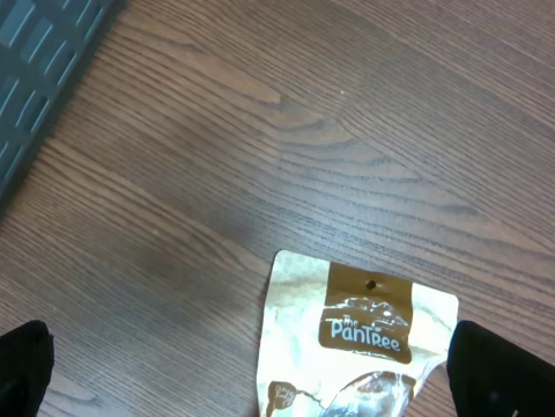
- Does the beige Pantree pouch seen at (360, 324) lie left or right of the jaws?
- Right, I think.
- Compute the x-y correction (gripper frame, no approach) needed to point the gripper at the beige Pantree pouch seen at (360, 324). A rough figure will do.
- It's 9 centimetres right and 13 centimetres down.
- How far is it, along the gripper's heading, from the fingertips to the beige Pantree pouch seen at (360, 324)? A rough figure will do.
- Around 14 centimetres to go.
